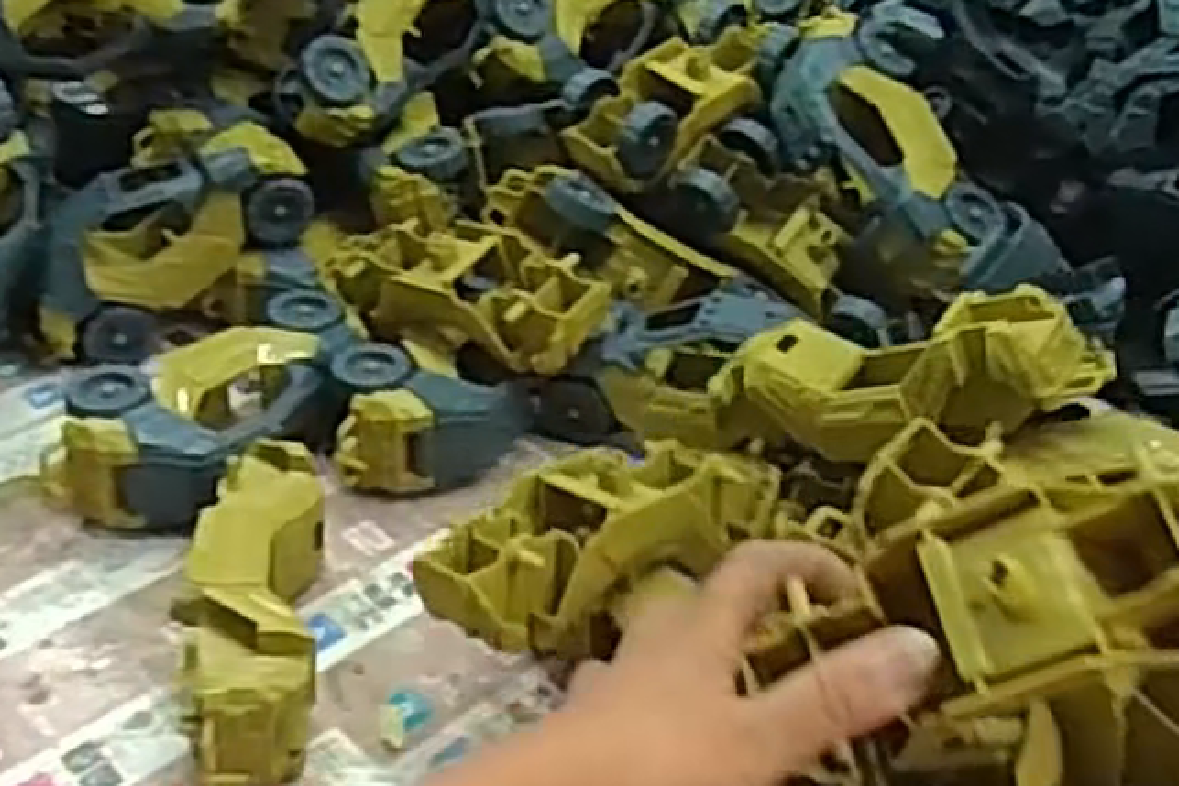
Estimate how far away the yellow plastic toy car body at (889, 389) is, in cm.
58.4
